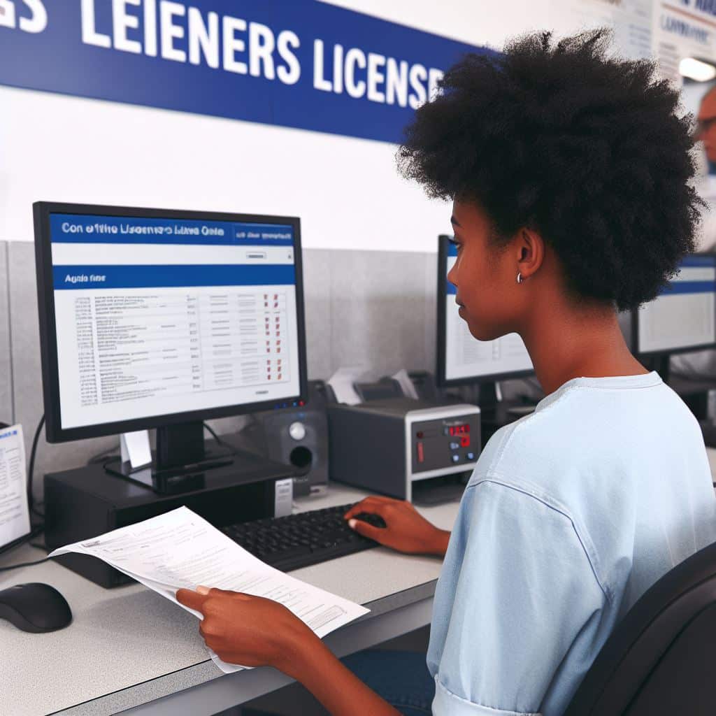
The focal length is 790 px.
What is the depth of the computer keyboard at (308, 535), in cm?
125.5
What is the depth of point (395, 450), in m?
1.601
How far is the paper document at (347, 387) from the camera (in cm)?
180.9
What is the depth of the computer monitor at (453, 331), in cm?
190.2
